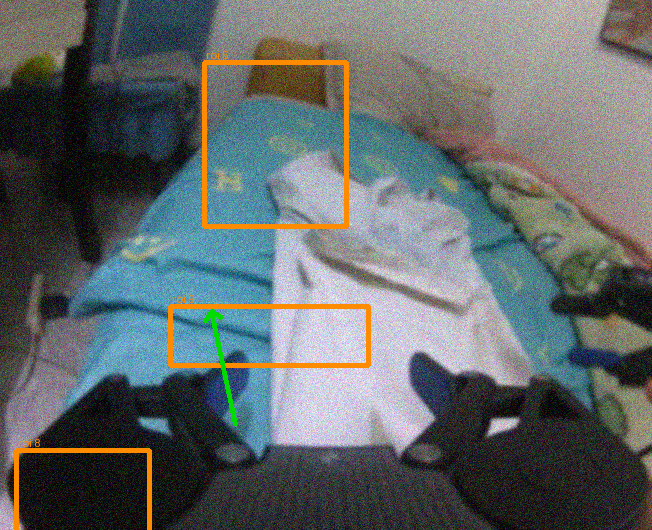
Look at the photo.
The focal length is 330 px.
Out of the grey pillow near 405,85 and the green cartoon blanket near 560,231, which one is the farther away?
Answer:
the grey pillow
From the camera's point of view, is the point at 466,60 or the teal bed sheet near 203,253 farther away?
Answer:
the point at 466,60
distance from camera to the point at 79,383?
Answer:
approx. 19.1 centimetres
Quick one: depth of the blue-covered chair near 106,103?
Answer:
approx. 65.7 centimetres
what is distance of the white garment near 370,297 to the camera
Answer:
approx. 29.5 centimetres
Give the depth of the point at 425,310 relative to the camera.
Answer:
approx. 31.2 centimetres
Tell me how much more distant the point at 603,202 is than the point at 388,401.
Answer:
approx. 52.6 centimetres
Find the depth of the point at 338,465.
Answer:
approx. 5.5 centimetres
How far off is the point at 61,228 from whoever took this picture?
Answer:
approx. 75.0 centimetres
